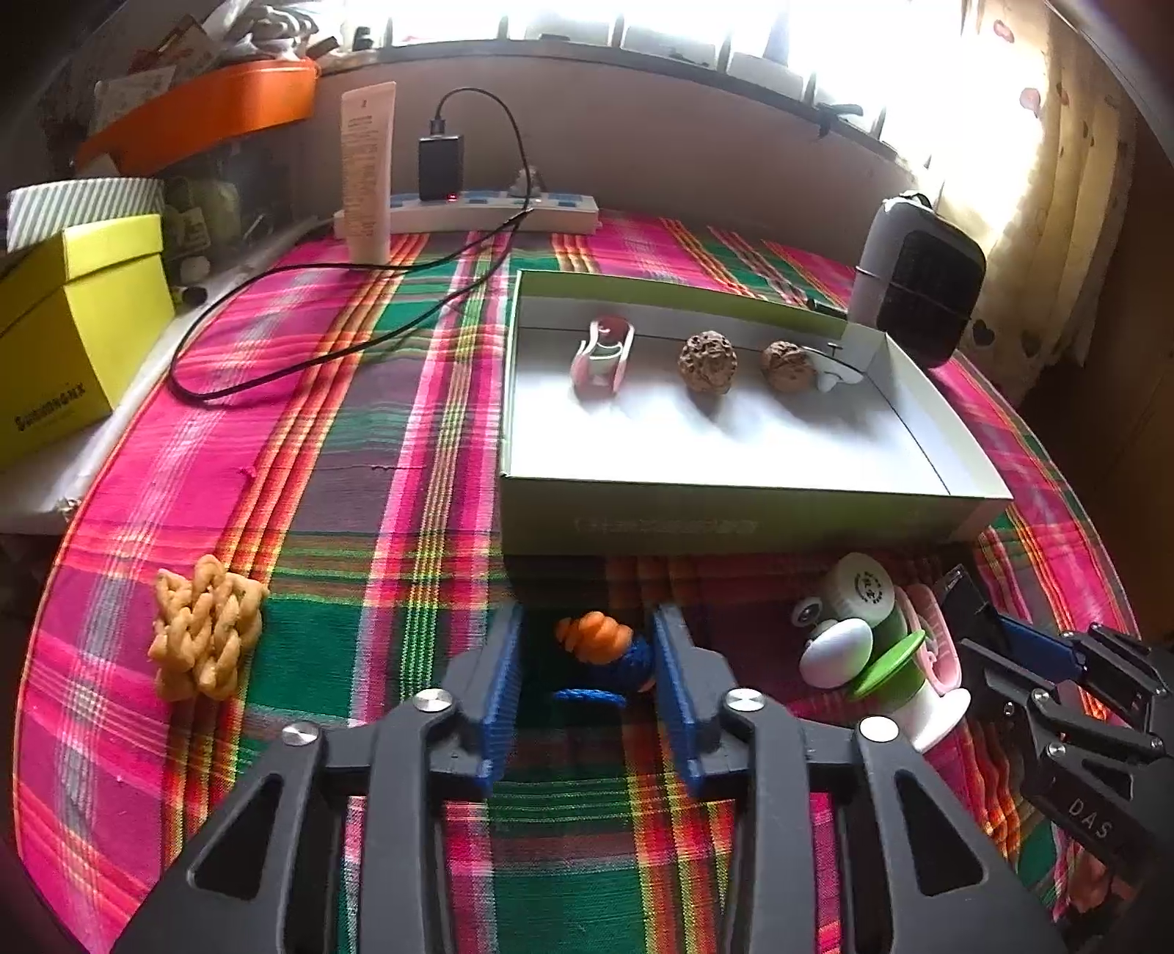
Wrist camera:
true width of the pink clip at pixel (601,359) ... 0.02 m
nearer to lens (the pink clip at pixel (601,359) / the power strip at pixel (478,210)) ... The pink clip
